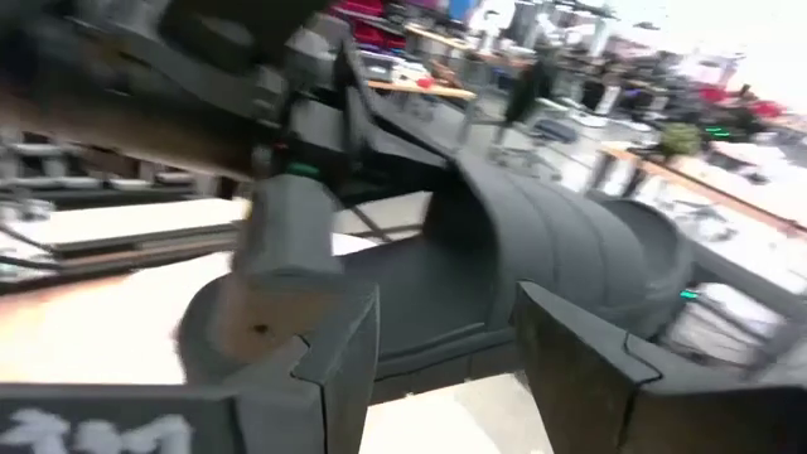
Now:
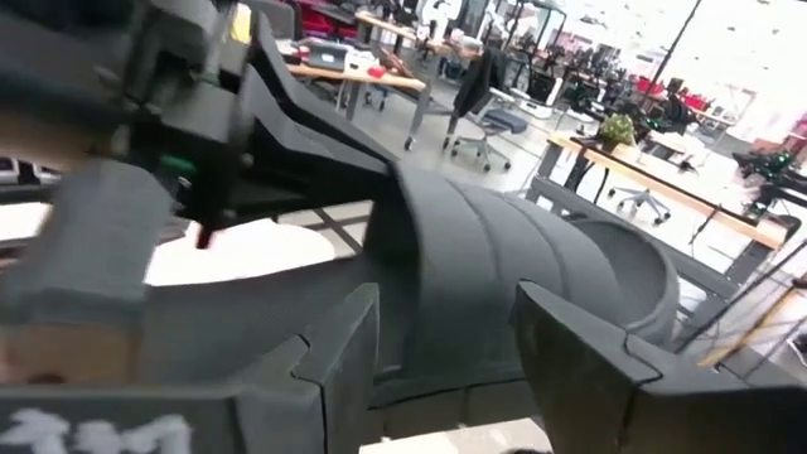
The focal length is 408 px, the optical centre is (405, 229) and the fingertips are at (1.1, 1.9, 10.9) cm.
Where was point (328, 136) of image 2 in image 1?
[403, 139]
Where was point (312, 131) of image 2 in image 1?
[393, 136]
